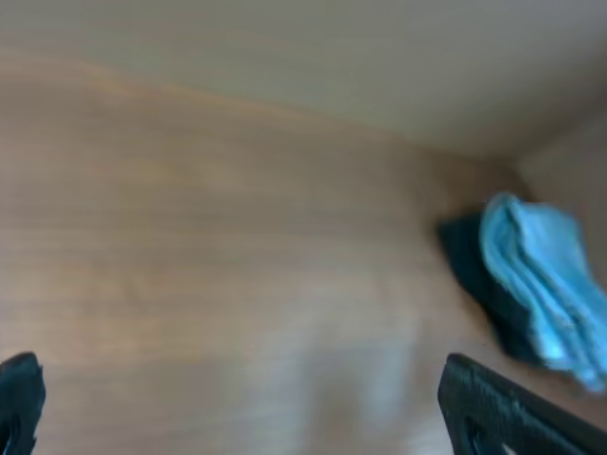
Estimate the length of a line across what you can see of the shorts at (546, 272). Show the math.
True size ≈ 31.3 cm
Endpoints: (505, 193), (606, 386)
Apparent size = √((606 − 505)² + (386 − 193)²) = 218 px
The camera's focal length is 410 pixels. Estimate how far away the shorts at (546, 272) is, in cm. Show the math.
Depth = focal length × true size ÷ apparent size = 410 × 31.3 ÷ 218 = 58.9 cm
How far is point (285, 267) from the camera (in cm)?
49.9
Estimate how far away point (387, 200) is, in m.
0.662
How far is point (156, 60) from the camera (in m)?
0.540
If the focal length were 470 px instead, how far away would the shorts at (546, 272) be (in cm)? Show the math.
Depth = focal length × true size ÷ apparent size = 470 × 31.3 ÷ 218 = 67.5 cm
